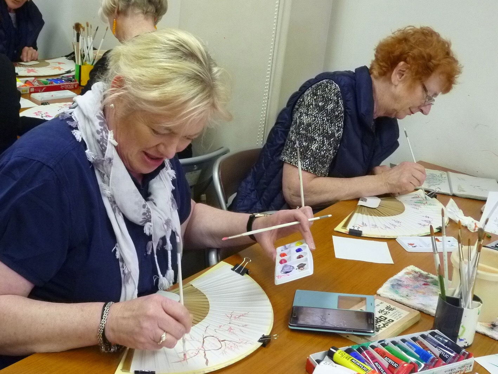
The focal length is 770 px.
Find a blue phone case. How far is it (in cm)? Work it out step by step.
Location: (328, 304)
Edges: (293, 302), (374, 309)
Size in the image = √((374 − 293)² + (309 − 302)²) = 81 px
True size ≈ 14.9 cm
Distance = focal length × true size / size in the image = 770 × 14.9 / 81 = 141.6 cm
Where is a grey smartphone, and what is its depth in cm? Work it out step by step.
Location: (332, 319)
Edges: (291, 316), (374, 323)
Size in the image = √((374 − 291)² + (323 − 316)²) = 83 px
True size ≈ 14.7 cm
Distance = focal length × true size / size in the image = 770 × 14.7 / 83 = 136.4 cm
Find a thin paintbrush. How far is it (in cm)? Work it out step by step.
Location: (180, 285)
Edges: (178, 242), (184, 358)
Size in the image = √((184 − 178)² + (358 − 242)²) = 116 px
True size ≈ 19.6 cm
Distance = focal length × true size / size in the image = 770 × 19.6 / 116 = 130.1 cm
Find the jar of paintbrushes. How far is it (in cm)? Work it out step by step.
Location: (84, 50)
Edges: (82, 85), (87, 22)
Size in the image = √((87 − 82)² + (85 − 22)²) = 63 px
True size ≈ 23.6 cm
Distance = focal length × true size / size in the image = 770 × 23.6 / 63 = 288.4 cm
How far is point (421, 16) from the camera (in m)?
2.42
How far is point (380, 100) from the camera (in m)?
2.06
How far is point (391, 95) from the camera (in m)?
2.04
